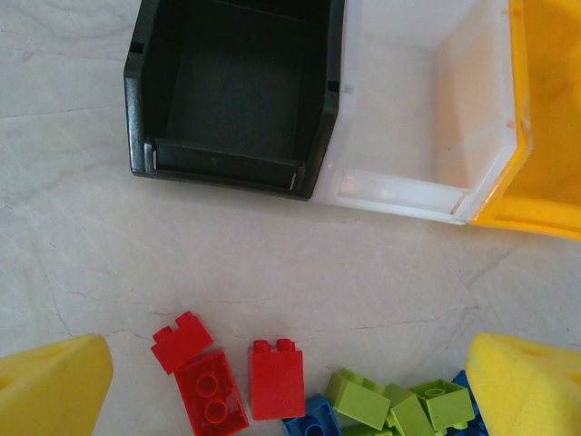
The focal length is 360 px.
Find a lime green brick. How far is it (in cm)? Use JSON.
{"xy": [356, 397], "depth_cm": 22.2}
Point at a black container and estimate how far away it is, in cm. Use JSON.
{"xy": [232, 81], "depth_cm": 28.4}
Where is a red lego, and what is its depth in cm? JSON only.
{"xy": [277, 381], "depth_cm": 21.5}
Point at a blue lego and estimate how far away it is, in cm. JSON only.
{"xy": [320, 421], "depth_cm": 23.1}
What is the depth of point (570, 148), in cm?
31.1
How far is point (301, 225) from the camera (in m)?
0.272
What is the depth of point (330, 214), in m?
0.278
